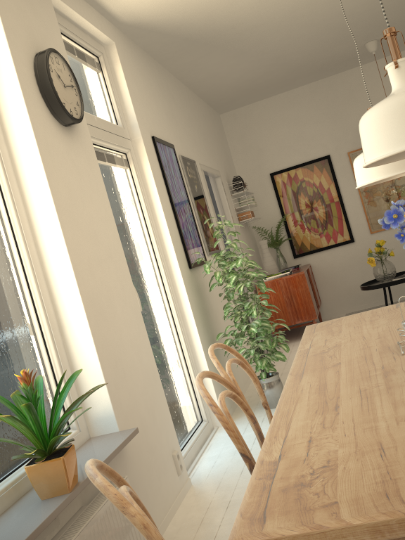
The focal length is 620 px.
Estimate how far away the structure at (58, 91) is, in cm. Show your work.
Opposite edges: (44, 50), (74, 124)
Physical size: about 38.6 cm
Size in the image = sqrt((74 - 44)^2 + (124 - 50)^2) = 80 px
Distance from the camera = focal length * physical size / size in the image = 620 * 38.6 / 80 = 299.1 cm
